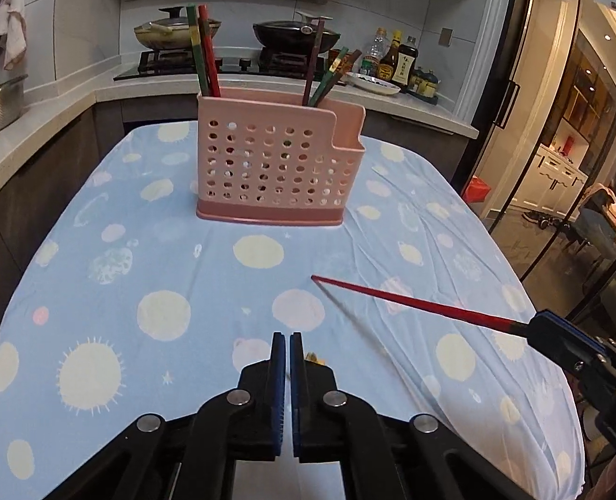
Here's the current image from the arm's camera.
> By what amount is the spot at pixel (x=123, y=291) deeper than the spot at pixel (x=197, y=420)?
Options: 0.283 m | 0.166 m | 0.483 m
0.166 m
> the tablecloth at (x=122, y=288) further from lens than the spot at pixel (x=371, y=159)
Options: Yes | No
No
> From the camera's point of view, is the spot at pixel (x=456, y=390) or the spot at pixel (x=111, y=364) farther away?
Options: the spot at pixel (x=111, y=364) | the spot at pixel (x=456, y=390)
the spot at pixel (x=456, y=390)
> Is the spot at pixel (x=447, y=192) less than 1 m from the camera?
Options: Yes | No
Yes
> At what distance from the camera does the spot at pixel (x=88, y=292) appear?
Options: 0.217 m | 0.136 m
0.217 m
